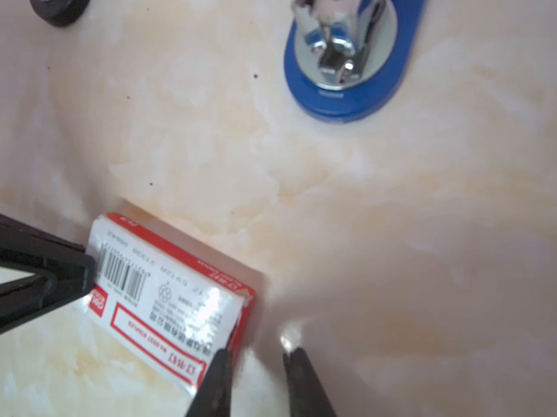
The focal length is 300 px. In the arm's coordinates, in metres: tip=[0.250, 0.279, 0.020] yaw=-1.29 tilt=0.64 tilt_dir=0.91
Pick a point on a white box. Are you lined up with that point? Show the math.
White box: at (164, 292)
Where the gripper would land, going straight down: (268, 349)
Error right in the picture: about -0.035 m
Error up in the picture: about 0.017 m
Picture right, in the arm's axes = (cos(yaw), sin(yaw)) = (cos(-1.29), sin(-1.29)) = (0.277, -0.961)
Picture up, in the arm's axes = (-sin(yaw), cos(yaw)) = (0.961, 0.277)
Move = error right * picture right + error up * picture up = -0.035 * (0.277, -0.961) + 0.017 * (0.961, 0.277) = (0.007, 0.038) m
Goal = tip + move = (0.250, 0.279) + (0.007, 0.038) = (0.257, 0.317) m
Length of the move = sqrt(0.007^2 + 0.038^2) = 0.039 m
Lined up (within 0.02 m)? 0.039 >= 0.02, so no
